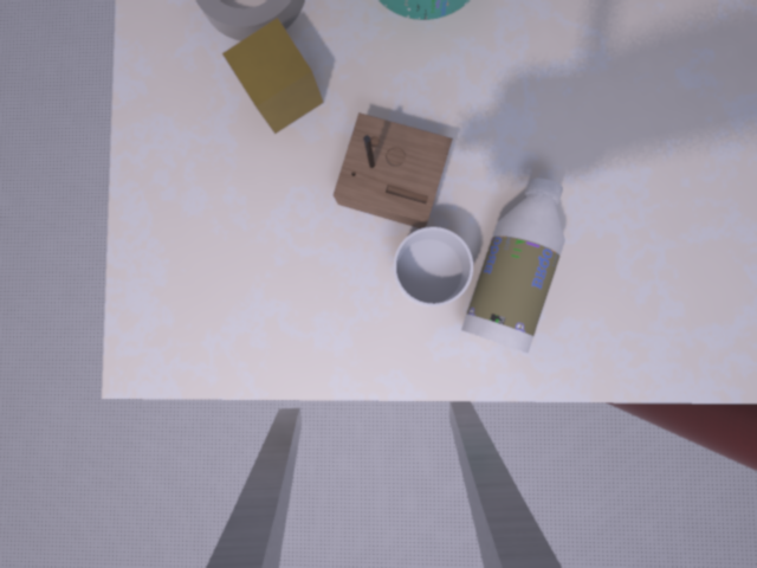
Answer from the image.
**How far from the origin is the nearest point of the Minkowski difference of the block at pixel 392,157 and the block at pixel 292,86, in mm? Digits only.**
47

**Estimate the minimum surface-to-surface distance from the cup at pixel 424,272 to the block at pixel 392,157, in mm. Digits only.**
8

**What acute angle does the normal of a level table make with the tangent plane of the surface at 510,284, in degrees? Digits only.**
74

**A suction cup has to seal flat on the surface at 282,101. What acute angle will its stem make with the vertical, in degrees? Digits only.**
90

